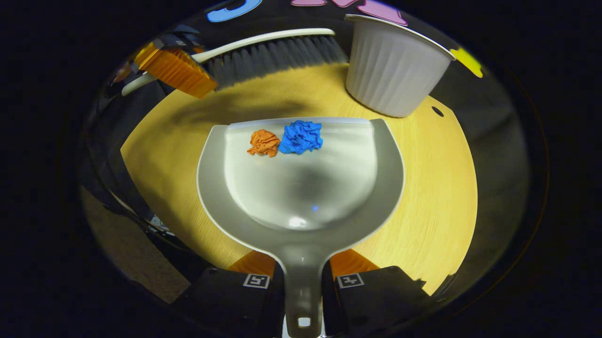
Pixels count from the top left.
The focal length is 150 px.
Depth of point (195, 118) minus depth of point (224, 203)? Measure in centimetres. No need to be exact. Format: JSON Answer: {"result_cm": 11}
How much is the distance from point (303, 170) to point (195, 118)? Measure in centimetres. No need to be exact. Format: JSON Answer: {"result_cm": 29}
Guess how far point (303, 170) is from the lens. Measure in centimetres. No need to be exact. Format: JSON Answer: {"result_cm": 17}
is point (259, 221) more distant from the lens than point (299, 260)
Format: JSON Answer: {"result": true}
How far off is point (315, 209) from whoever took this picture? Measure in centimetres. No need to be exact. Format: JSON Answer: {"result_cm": 15}
